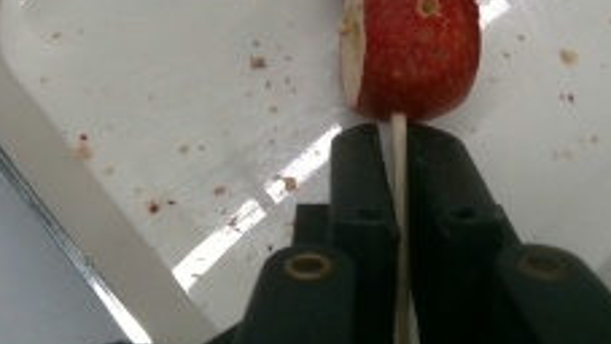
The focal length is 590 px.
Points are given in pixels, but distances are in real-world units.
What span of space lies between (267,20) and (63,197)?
55 millimetres

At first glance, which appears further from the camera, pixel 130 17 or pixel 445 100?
pixel 130 17

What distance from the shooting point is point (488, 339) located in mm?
69

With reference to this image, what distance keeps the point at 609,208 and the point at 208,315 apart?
0.268 ft

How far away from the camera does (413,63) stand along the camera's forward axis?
0.271ft

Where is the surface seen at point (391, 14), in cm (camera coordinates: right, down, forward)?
(1.3, -2.3, 8.3)

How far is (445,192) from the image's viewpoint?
0.078m

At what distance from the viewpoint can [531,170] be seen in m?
0.117

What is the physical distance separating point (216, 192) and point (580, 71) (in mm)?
81

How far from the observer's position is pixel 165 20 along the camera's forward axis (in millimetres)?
125

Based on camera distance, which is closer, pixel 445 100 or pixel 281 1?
pixel 445 100

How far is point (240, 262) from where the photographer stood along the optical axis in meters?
0.113

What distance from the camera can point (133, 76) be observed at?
0.122m

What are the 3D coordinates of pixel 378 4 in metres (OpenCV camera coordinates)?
(0.011, -0.025, 0.084)

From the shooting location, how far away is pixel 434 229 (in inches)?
2.94

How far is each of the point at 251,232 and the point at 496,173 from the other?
0.165 ft

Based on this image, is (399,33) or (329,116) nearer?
(399,33)

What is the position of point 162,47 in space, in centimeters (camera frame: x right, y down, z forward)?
(-3.0, -2.7, 12.4)

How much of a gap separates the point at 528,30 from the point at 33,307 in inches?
4.56

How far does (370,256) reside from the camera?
75mm

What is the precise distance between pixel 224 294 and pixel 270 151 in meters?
0.029
